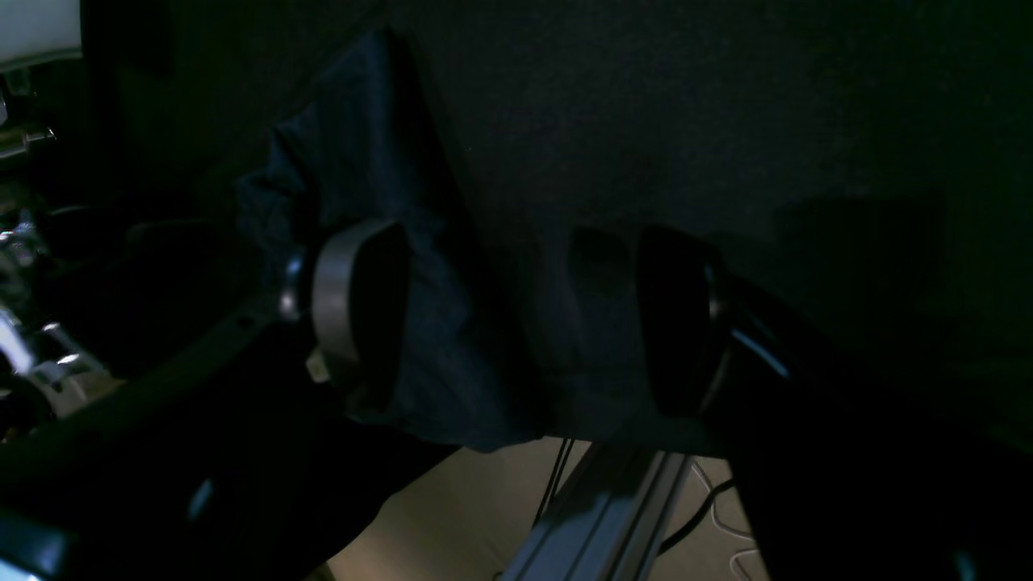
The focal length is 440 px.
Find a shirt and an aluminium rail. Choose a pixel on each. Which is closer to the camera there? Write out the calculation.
Shirt: pixel (371, 160), depth ~ 23.5 cm
Aluminium rail: pixel (605, 509), depth ~ 30.6 cm
Comparison: 23.5 < 30.6
Closer to the camera: shirt
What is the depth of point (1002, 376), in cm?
14.2
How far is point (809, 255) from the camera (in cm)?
16.0
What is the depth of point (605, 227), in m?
0.20
